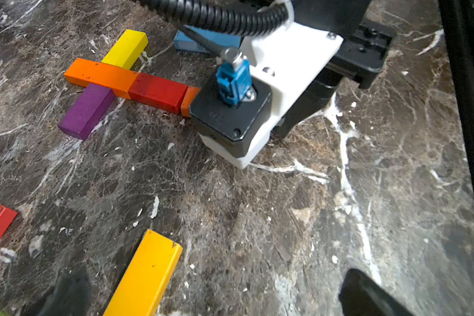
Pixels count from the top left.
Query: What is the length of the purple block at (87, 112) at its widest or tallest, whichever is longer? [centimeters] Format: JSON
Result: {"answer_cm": 6.0}
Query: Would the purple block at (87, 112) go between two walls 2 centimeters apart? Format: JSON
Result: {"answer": false}
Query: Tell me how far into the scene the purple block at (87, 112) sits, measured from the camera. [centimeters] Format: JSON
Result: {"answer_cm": 27.0}
